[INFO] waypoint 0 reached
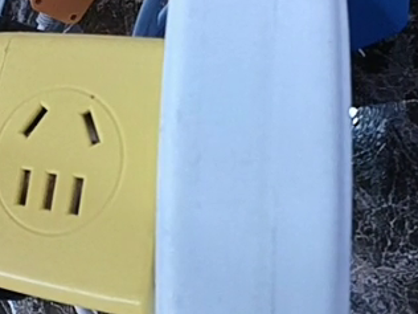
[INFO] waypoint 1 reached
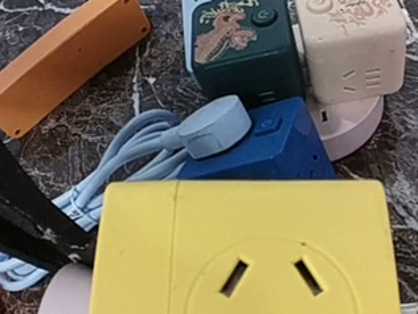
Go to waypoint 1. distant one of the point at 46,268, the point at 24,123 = the point at 24,123
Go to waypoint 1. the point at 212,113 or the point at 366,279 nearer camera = the point at 366,279
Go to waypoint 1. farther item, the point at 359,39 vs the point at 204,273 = the point at 359,39
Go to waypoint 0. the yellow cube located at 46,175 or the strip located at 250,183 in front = the strip
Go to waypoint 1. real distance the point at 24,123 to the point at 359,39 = 289 millimeters
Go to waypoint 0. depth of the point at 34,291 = 87 millimeters
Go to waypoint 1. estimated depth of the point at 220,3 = 258 millimeters
